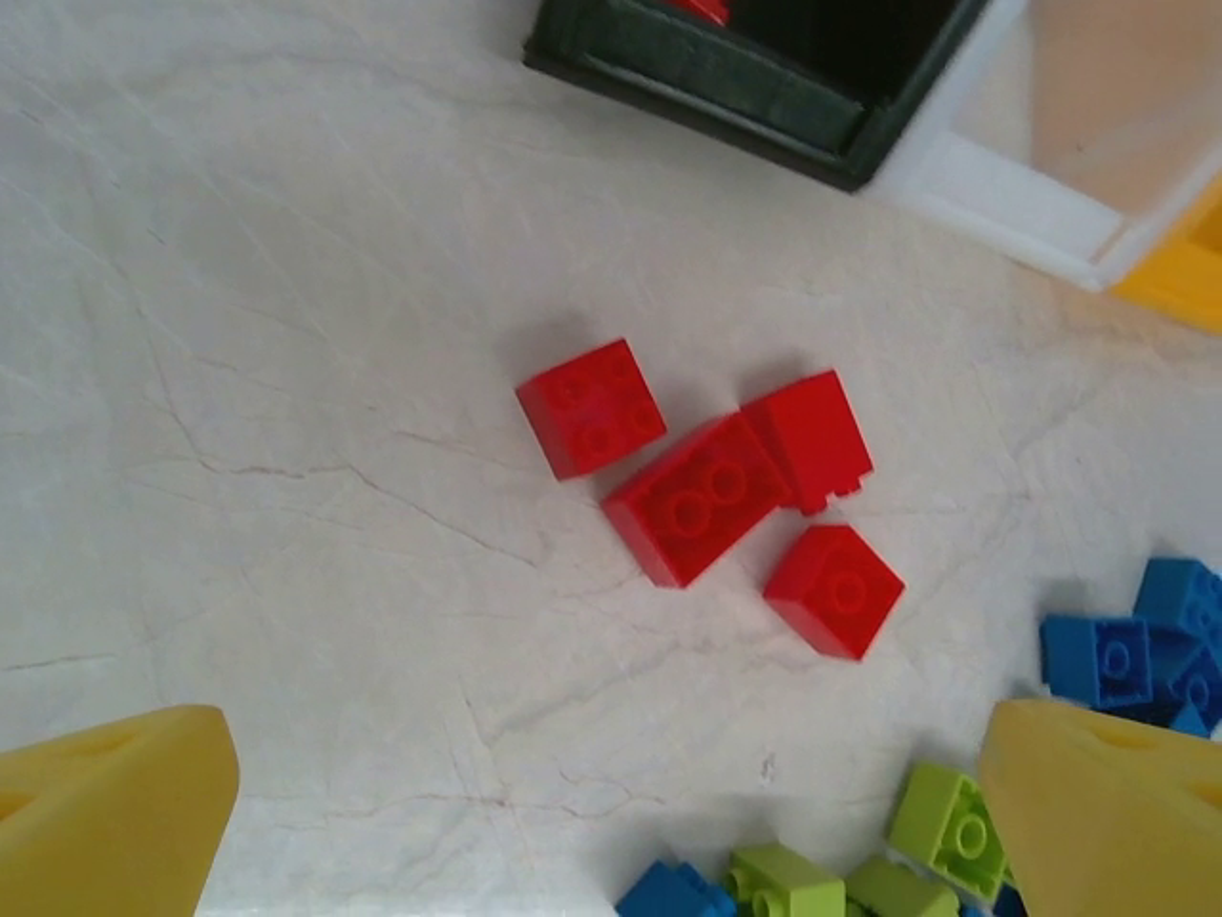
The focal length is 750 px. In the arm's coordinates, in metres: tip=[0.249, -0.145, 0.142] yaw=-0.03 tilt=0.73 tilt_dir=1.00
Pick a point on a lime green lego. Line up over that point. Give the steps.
Lime green lego: pixel (770, 879)
Spot straight below the gripper: (413, 654)
Error right in the image: about 0.100 m
Error up in the image: about -0.067 m
Image right, in the arm's axes = (cos(yaw), sin(yaw)) = (cos(-0.03), sin(-0.03)) = (1.000, -0.030)
Image up, in the arm's axes = (-sin(yaw), cos(yaw)) = (0.030, 1.000)
Move = error right * image right + error up * image up = 0.100 * (1.000, -0.030) + (-0.067) * (0.030, 1.000) = (0.098, -0.070) m
Target = tip + move = (0.249, -0.145) + (0.098, -0.070) = (0.347, -0.215) m
Length of the move = sqrt(0.098^2 + (-0.070)^2) = 0.120 m
Lined up before the move (within 0.02 m)? 0.120 >= 0.02, so no
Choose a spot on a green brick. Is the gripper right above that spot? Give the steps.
Green brick: pixel (884, 889)
Spot straight below the gripper: (413, 654)
Error right in the image: about 0.151 m
Error up in the image: about -0.080 m
Image right, in the arm's axes = (cos(yaw), sin(yaw)) = (cos(-0.03), sin(-0.03)) = (1.000, -0.030)
Image up, in the arm's axes = (-sin(yaw), cos(yaw)) = (0.030, 1.000)
Move = error right * image right + error up * image up = 0.151 * (1.000, -0.030) + (-0.080) * (0.030, 1.000) = (0.149, -0.085) m
Target = tip + move = (0.249, -0.145) + (0.149, -0.085) = (0.398, -0.230) m
Length of the move = sqrt(0.149^2 + (-0.085)^2) = 0.172 m
Lined up (within 0.02 m)? 0.172 >= 0.02, so no
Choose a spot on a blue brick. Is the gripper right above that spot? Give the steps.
Blue brick: pixel (1096, 658)
Spot straight below the gripper: (413, 654)
Error right in the image: about 0.245 m
Error up in the image: about -0.011 m
Image right, in the arm's axes = (cos(yaw), sin(yaw)) = (cos(-0.03), sin(-0.03)) = (1.000, -0.030)
Image up, in the arm's axes = (-sin(yaw), cos(yaw)) = (0.030, 1.000)
Move = error right * image right + error up * image up = 0.245 * (1.000, -0.030) + (-0.011) * (0.030, 1.000) = (0.245, -0.018) m
Target = tip + move = (0.249, -0.145) + (0.245, -0.018) = (0.494, -0.163) m
Length of the move = sqrt(0.245^2 + (-0.018)^2) = 0.246 m
Lined up (within 0.02 m)? 0.246 >= 0.02, so no
